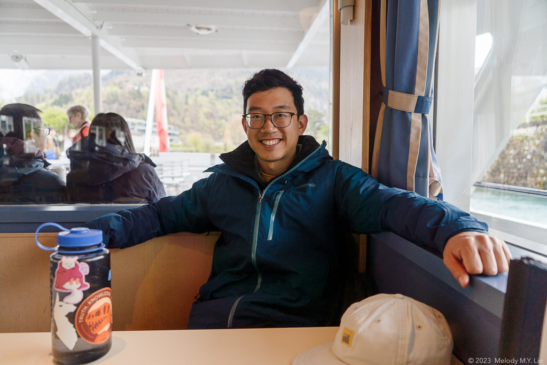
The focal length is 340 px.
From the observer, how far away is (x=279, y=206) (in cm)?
125

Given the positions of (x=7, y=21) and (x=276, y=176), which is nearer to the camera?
(x=276, y=176)

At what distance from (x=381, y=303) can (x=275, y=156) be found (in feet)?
2.60

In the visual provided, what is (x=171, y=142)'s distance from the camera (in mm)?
2941

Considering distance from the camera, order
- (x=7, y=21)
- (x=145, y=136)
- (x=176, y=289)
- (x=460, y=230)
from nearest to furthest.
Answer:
(x=460, y=230) → (x=176, y=289) → (x=7, y=21) → (x=145, y=136)

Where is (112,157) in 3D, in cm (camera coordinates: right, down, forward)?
(-99, -15, 208)

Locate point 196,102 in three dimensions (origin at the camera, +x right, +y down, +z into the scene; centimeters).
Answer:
(-81, -84, 352)

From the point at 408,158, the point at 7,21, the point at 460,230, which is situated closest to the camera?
the point at 460,230

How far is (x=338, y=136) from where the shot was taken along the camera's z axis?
6.44 ft

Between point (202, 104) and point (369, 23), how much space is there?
7.76ft

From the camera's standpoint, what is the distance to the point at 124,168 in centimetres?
209

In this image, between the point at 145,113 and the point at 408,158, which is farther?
the point at 145,113

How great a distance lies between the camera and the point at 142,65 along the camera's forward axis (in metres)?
3.13

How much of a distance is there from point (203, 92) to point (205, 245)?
2377mm

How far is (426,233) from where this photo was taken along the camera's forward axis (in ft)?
2.88

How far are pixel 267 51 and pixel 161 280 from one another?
2356 millimetres

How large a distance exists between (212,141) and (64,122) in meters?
1.19

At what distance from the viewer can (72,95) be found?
2.24 m

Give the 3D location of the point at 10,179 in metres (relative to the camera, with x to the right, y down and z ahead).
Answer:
(-1.37, -0.01, 1.75)

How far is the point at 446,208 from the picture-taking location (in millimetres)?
881

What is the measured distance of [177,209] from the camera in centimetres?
138

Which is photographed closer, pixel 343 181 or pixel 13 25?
pixel 343 181

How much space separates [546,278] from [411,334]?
9.9 inches
